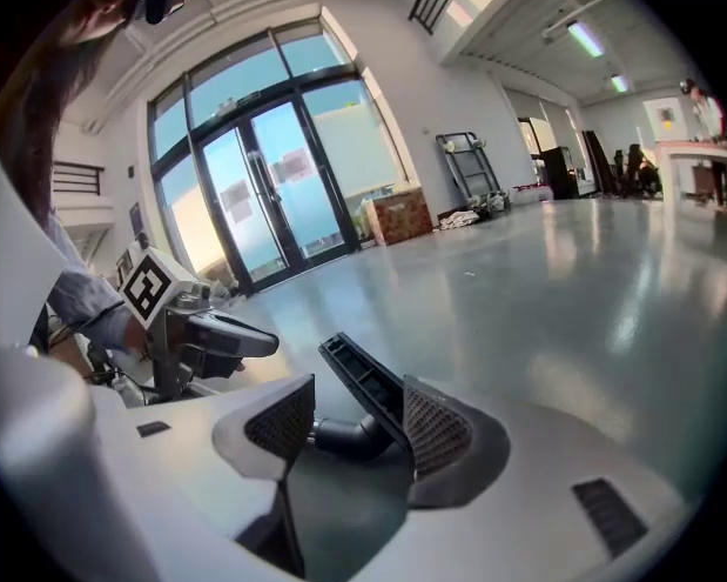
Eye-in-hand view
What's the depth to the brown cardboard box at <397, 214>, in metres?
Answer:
1.775 metres
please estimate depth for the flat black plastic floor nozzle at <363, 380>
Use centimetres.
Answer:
17.7 centimetres
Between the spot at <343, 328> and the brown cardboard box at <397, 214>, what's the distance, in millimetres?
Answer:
1638 millimetres
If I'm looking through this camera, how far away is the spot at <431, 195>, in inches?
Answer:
76.4 inches
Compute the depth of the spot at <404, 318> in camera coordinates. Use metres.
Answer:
0.412 metres
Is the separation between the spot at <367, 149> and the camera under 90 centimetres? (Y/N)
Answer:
N
